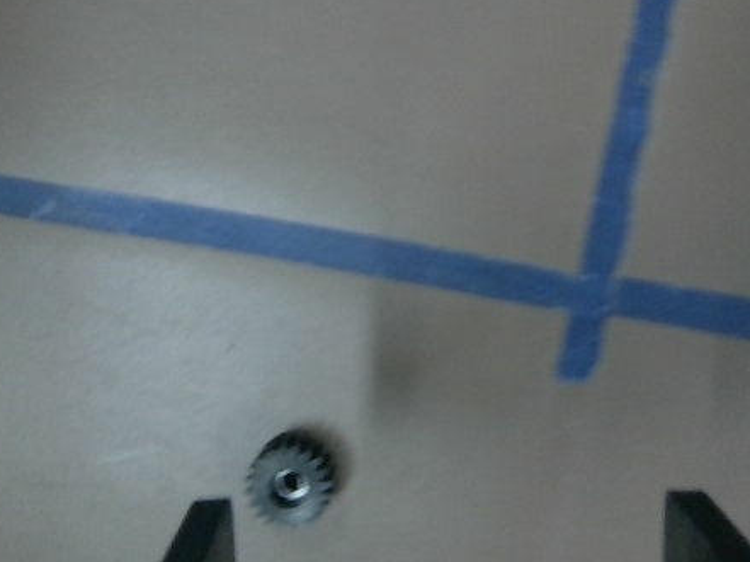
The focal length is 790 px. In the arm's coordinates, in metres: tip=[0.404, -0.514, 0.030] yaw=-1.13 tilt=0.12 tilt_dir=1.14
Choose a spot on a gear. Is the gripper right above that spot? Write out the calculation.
Gear: pixel (289, 481)
Where the gripper would land: (445, 459)
Gap right in the picture ~ -0.039 m
Gap up in the picture ~ -0.004 m
Picture right, in the arm's axes = (cos(yaw), sin(yaw)) = (cos(-1.13), sin(-1.13)) = (0.427, -0.904)
Picture up, in the arm's axes = (-sin(yaw), cos(yaw)) = (0.904, 0.427)
Move = gap right * picture right + gap up * picture up = -0.039 * (0.427, -0.904) + (-0.004) * (0.904, 0.427) = (-0.020, 0.034) m
Goal = tip + move = (0.404, -0.514) + (-0.020, 0.034) = (0.384, -0.480) m
Distance to move = sqrt((-0.020)**2 + 0.034**2) = 0.039 m
Lined up (within 0.02 m)? 0.039 >= 0.02, so no
